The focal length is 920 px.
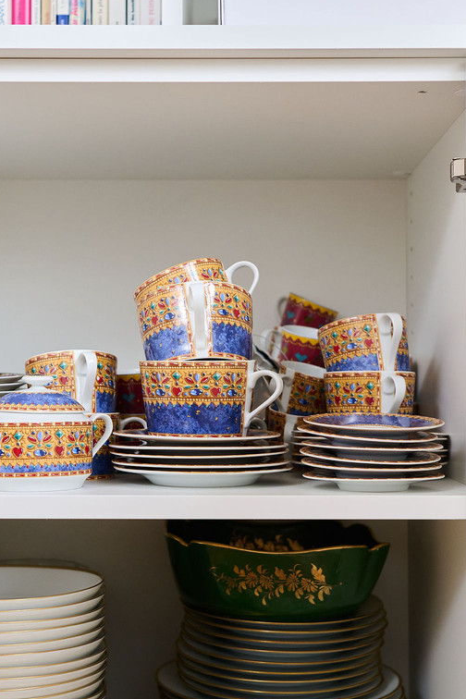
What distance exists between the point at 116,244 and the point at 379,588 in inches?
24.8

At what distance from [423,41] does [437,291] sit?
32 centimetres

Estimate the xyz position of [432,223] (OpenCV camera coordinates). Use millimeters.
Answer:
(244, -154, 1193)

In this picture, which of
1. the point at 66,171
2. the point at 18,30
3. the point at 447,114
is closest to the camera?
the point at 18,30

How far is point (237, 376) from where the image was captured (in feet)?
3.27

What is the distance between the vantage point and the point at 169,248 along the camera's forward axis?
136 cm

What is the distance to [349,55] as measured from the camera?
93 cm

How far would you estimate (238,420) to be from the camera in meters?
1.01

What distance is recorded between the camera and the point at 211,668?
1109 mm

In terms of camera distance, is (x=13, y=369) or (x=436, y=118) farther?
(x=13, y=369)

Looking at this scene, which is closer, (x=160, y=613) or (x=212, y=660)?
(x=212, y=660)

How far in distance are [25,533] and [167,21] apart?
0.74m

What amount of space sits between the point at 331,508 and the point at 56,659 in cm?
34

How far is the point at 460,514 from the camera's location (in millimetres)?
919

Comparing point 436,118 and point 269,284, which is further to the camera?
point 269,284

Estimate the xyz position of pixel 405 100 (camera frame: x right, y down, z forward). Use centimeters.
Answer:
(18, -26, 100)

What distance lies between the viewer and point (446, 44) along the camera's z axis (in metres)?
0.93

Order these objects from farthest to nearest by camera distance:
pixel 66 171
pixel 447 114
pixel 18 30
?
1. pixel 66 171
2. pixel 447 114
3. pixel 18 30

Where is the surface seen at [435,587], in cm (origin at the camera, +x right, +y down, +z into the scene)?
(25, 29, 114)

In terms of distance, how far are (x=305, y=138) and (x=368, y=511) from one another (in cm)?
47

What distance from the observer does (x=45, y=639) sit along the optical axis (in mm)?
962

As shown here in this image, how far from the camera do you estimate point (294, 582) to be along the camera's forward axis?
41.9 inches

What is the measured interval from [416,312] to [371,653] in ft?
1.48
